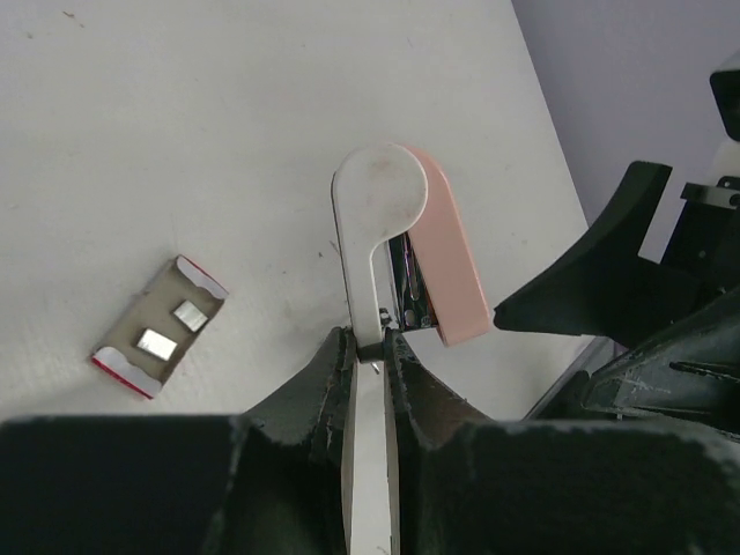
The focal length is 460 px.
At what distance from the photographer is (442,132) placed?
482mm

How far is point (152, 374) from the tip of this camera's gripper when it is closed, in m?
0.16

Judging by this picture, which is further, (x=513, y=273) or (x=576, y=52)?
(x=576, y=52)

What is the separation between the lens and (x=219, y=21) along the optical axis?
12.78 inches

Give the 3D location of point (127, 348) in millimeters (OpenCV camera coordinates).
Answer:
(-129, 35, 240)

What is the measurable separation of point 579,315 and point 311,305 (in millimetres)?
178

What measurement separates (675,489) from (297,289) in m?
0.30

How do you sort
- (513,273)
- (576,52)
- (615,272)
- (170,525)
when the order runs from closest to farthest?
(170,525), (615,272), (513,273), (576,52)

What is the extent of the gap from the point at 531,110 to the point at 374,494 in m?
0.55

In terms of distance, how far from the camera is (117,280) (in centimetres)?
24.9

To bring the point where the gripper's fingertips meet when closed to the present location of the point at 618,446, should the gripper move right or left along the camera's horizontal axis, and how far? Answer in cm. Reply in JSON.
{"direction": "right", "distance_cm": 1.8}

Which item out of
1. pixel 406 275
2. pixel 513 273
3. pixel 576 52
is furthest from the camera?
pixel 576 52

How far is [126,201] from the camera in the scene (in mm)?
260

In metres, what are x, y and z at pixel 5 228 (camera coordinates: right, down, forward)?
(-0.180, -0.026, 0.220)

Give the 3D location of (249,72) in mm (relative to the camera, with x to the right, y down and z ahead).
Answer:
(-90, -155, 333)

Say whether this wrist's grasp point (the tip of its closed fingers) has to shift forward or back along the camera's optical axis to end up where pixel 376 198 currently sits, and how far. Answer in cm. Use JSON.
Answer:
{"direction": "back", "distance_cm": 2.7}

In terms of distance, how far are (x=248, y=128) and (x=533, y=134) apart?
17.58 inches

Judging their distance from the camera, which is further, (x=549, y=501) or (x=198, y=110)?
(x=198, y=110)

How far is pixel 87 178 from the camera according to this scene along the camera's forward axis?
0.25m

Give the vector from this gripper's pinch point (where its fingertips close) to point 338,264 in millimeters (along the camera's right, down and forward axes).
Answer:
(-25, -32, 205)

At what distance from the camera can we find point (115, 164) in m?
0.26

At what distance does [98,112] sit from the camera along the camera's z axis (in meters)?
0.26

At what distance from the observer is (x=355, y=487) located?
0.33 m

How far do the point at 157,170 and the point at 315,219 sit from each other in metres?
0.12

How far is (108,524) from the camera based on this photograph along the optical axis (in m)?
0.03

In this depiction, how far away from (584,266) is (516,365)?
0.27 metres
